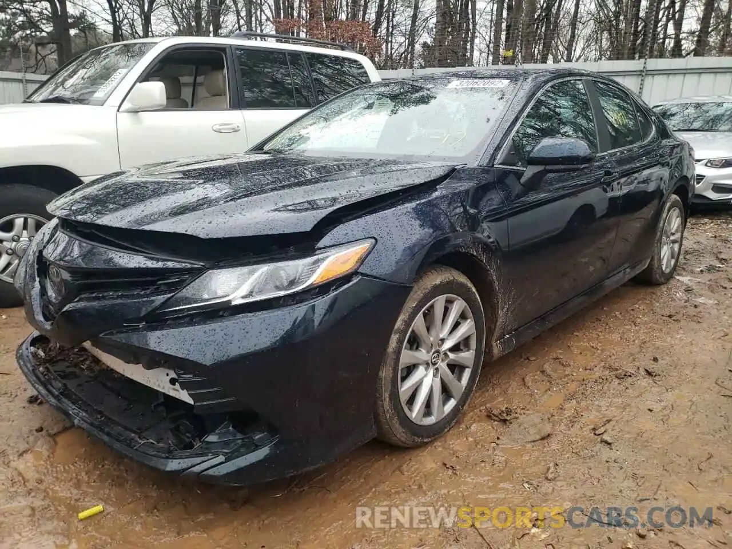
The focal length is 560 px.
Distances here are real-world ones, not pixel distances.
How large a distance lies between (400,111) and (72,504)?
2385mm

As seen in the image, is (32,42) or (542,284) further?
(32,42)

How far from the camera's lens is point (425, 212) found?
216 cm

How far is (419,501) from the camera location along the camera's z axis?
205 centimetres

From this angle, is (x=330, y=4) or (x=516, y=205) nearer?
(x=516, y=205)

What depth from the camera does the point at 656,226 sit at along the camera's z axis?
4016mm

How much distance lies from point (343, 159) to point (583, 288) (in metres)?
1.60

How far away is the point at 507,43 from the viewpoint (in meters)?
15.0

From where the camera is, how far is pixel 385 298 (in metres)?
1.94

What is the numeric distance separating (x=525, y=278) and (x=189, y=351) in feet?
5.41

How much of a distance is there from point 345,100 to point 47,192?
6.85 ft

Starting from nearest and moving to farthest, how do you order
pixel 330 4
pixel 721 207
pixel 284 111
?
pixel 284 111 < pixel 721 207 < pixel 330 4

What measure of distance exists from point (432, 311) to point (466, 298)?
0.22 m

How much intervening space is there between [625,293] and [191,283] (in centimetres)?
367

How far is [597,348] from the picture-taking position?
339cm

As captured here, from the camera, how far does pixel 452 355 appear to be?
2.37 metres

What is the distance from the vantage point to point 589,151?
265cm

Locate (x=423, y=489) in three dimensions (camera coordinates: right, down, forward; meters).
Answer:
(0.22, 0.81, 2.11)

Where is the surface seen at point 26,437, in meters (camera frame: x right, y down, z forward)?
(-1.46, 0.70, 2.40)

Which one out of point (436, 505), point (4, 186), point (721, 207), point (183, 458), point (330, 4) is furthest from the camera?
point (330, 4)

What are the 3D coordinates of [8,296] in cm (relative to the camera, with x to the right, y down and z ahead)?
(-240, 15, 374)

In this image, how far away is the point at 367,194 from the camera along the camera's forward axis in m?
2.05

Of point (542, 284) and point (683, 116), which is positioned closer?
point (542, 284)
